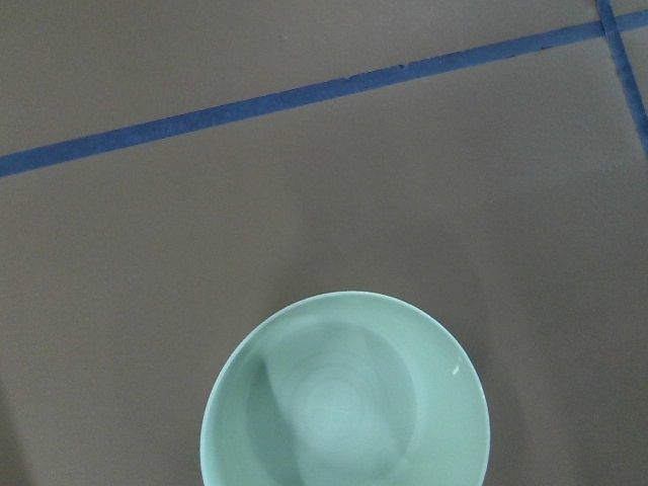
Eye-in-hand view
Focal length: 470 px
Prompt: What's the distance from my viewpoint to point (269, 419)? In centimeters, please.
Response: Maybe 22.6 centimeters.

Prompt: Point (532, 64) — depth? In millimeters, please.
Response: The depth is 269 millimeters.

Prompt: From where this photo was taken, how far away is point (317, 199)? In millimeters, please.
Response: Looks like 243 millimeters.

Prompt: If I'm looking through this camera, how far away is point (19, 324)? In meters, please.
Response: 0.217 meters.

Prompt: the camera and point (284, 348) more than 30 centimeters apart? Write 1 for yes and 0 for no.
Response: 0

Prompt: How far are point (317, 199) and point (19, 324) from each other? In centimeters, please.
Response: Roughly 15.2 centimeters.

